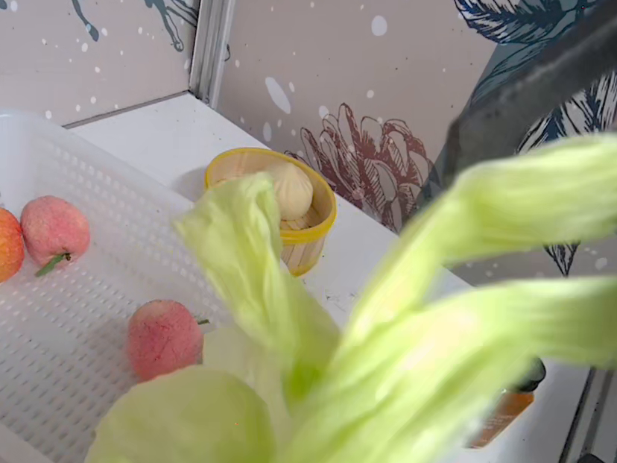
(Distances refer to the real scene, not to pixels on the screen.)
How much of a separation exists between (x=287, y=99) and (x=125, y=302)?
0.489 metres

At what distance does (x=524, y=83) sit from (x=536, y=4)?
622mm

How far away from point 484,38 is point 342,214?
26.0 cm

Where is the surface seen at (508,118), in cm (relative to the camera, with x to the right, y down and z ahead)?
(3.4, -1.7, 9.7)

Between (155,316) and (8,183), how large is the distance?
0.794 ft

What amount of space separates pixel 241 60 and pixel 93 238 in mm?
487

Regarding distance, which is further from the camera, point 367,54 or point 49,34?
point 367,54

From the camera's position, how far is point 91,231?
1.652 feet

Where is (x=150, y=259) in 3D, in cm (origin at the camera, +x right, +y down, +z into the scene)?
(-16.0, 2.8, 48.9)

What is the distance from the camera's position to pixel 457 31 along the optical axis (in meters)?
0.697

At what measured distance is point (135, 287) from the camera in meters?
0.495

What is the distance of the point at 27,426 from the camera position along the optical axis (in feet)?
1.169

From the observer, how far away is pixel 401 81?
756 millimetres

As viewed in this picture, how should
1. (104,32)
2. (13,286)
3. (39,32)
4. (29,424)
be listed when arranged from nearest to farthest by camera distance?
(29,424) → (13,286) → (39,32) → (104,32)

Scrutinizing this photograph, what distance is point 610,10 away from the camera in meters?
0.108

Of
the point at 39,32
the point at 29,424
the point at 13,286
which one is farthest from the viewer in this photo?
the point at 39,32

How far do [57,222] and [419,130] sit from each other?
512mm

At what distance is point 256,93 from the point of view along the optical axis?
2.937 feet

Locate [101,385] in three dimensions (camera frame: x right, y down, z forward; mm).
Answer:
(-180, 125, 404)

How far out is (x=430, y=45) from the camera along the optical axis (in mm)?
719

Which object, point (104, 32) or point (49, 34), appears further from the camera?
point (104, 32)

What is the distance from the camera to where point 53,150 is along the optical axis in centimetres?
49.6

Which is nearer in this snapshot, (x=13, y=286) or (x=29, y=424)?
(x=29, y=424)
